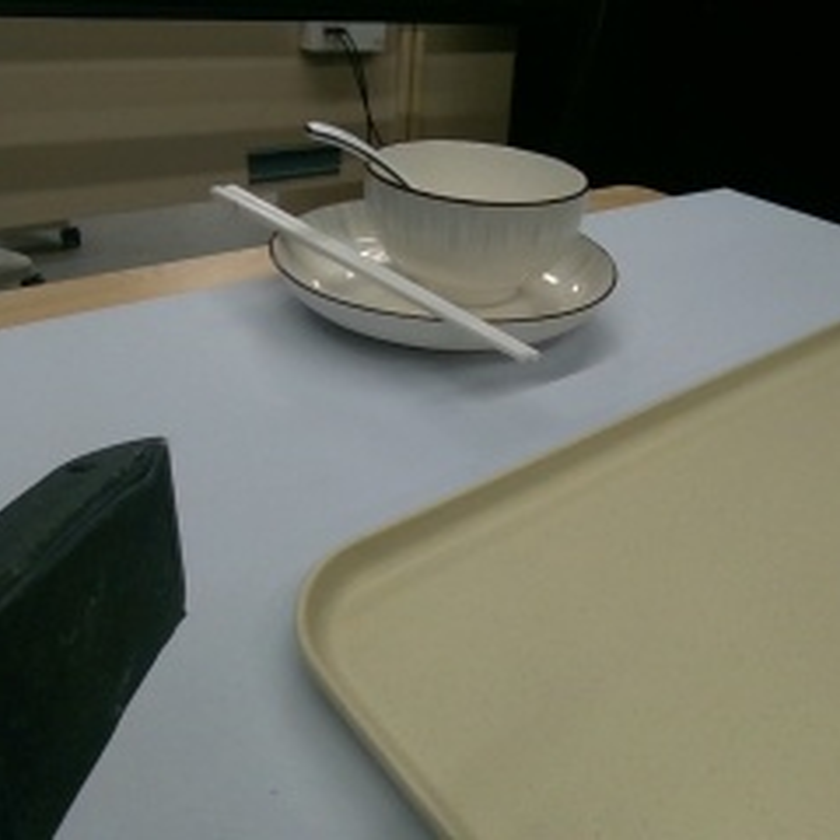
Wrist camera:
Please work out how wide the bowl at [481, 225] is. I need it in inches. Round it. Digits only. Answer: 4
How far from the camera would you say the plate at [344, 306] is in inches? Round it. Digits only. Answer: 13
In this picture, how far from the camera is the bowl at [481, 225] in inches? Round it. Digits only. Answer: 13
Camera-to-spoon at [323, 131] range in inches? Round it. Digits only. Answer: 14
